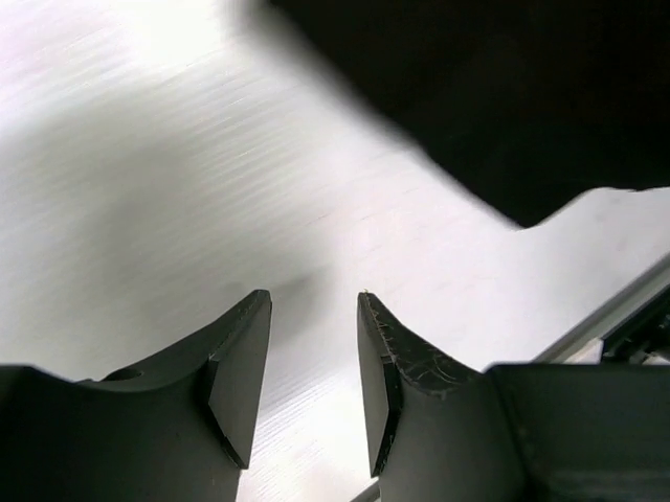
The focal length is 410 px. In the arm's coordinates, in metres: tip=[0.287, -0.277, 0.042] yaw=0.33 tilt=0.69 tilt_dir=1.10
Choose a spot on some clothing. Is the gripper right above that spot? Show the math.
Clothing: pixel (503, 93)
Where the gripper would land: (279, 270)
Gap right in the picture: about 0.105 m
Gap up in the picture: about 0.068 m
Picture right, in the arm's axes = (cos(yaw), sin(yaw)) = (cos(0.33), sin(0.33)) = (0.946, 0.324)
Picture up, in the arm's axes = (-sin(yaw), cos(yaw)) = (-0.324, 0.946)
Move = gap right * picture right + gap up * picture up = 0.105 * (0.946, 0.324) + 0.068 * (-0.324, 0.946) = (0.077, 0.098) m
Target = tip + move = (0.287, -0.277) + (0.077, 0.098) = (0.364, -0.179) m
Length of the move = sqrt(0.077^2 + 0.098^2) = 0.125 m
Lined up (within 0.02 m)? 0.125 >= 0.02, so no
